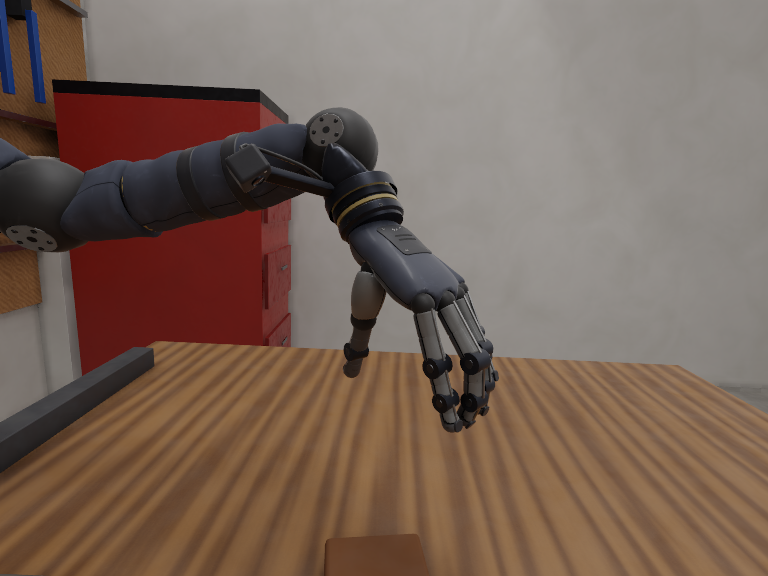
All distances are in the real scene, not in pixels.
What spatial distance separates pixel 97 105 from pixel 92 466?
6.957 feet

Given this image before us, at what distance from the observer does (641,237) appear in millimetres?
2722

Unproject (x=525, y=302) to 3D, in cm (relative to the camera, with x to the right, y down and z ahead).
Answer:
(95.8, 9.8, 281.1)

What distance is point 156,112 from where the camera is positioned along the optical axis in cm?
202.1

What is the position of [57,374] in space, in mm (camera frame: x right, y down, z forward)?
(-1800, 477, 2290)

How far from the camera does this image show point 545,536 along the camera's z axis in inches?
17.64

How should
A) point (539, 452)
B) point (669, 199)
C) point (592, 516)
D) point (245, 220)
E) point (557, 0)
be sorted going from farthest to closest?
point (669, 199), point (557, 0), point (245, 220), point (539, 452), point (592, 516)

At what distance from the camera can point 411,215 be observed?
2.70 metres

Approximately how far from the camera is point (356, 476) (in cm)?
53.2

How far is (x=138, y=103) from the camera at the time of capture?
79.26 inches

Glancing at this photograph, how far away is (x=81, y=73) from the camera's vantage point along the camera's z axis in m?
2.41

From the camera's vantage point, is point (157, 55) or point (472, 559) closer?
point (472, 559)

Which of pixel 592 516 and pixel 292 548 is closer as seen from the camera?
pixel 292 548

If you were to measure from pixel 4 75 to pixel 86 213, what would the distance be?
2.16 meters

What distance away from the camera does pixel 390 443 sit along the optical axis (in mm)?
609

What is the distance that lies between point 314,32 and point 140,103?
3.626 ft

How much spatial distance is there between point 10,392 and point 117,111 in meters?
1.50

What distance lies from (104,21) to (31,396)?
219.9 centimetres

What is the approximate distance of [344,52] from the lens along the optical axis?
2.51 meters

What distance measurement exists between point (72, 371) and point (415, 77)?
259.9cm

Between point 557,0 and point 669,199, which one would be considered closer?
point 557,0

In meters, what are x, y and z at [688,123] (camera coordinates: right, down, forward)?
(1.893, -1.023, 2.582)

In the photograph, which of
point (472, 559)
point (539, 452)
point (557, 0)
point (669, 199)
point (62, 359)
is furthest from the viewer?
point (669, 199)
